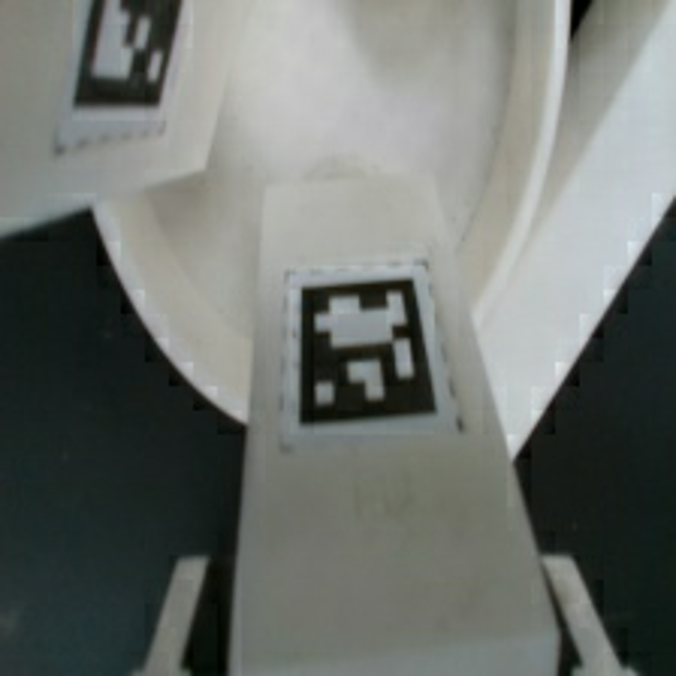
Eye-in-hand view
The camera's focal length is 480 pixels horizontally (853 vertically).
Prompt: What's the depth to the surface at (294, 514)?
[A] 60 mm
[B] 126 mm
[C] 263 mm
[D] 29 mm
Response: [A]

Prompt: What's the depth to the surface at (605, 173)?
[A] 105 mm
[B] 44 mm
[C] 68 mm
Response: [A]

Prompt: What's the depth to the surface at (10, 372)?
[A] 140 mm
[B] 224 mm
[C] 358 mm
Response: [A]

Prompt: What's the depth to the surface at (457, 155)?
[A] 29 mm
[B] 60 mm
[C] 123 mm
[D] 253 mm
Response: [C]

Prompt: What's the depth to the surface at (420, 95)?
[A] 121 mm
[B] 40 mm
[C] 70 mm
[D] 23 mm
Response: [A]

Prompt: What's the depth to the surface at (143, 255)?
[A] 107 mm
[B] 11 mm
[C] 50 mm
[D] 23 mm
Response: [A]

